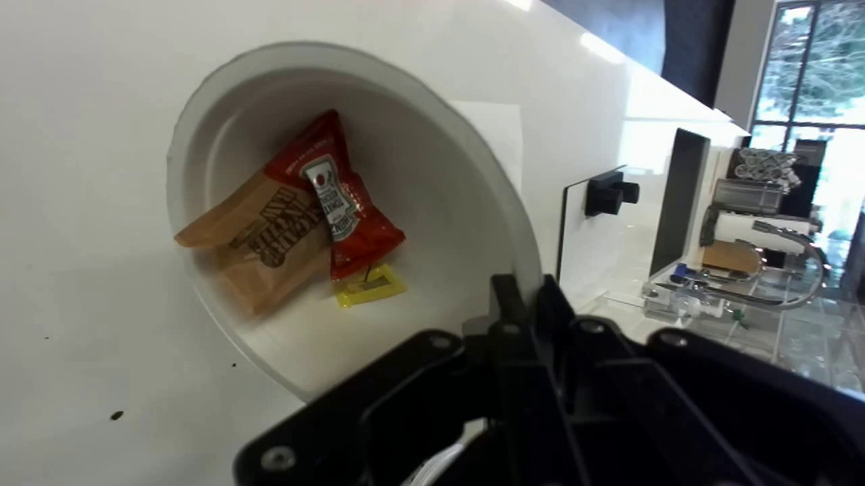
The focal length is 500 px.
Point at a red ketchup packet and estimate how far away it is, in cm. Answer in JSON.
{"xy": [311, 167], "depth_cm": 20.5}
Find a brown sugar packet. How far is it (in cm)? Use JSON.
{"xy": [262, 230], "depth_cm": 21.7}
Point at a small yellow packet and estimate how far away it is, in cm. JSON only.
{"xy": [370, 285], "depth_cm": 23.0}
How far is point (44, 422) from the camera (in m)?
0.256
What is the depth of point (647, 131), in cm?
94.8
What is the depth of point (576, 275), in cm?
80.6
